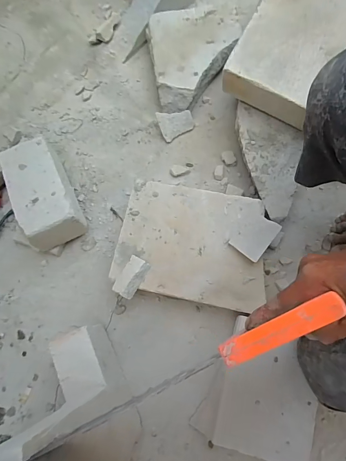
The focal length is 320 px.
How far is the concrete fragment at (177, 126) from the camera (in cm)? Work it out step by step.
Edges: (159, 129), (192, 117)
Actual size ≈ 7.6 cm
Apparent size = √((192 - 159)² + (129 - 117)²) = 35 px
Distance = focal length × actual size / apparent size = 320 × 7.6 / 35 = 69.5 cm
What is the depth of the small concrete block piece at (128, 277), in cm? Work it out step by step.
Edges: (143, 259), (119, 295)
Actual size ≈ 7.3 cm
Apparent size = √((143 - 119)² + (295 - 259)²) = 43 px
Distance = focal length × actual size / apparent size = 320 × 7.3 / 43 = 54.3 cm
